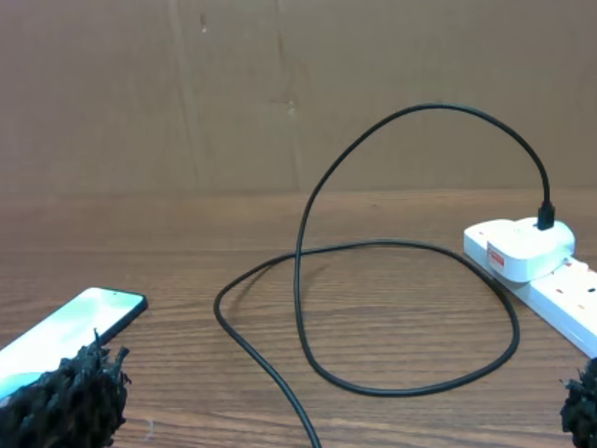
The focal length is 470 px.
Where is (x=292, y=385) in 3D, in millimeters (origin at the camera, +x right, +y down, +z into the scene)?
(-3, 116, 339)

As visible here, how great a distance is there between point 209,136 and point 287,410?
43.2 cm

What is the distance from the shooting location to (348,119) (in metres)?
0.598

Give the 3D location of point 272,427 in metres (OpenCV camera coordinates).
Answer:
(-0.016, 0.133, 0.311)

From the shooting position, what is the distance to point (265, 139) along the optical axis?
0.639 meters

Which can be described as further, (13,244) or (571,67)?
(13,244)

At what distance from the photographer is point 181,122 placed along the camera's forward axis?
660mm

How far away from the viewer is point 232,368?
0.366m

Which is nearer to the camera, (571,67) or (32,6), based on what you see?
(571,67)

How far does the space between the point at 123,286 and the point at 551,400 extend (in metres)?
0.401

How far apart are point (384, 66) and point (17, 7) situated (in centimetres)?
48.7

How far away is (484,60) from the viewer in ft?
1.722

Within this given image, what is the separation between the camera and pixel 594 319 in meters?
0.314

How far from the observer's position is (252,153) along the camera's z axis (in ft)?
2.144

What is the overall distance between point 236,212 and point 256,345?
26.7 cm

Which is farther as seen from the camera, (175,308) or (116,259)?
(116,259)

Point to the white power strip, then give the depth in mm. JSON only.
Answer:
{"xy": [590, 298], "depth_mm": 333}

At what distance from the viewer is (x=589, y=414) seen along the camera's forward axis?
87 millimetres
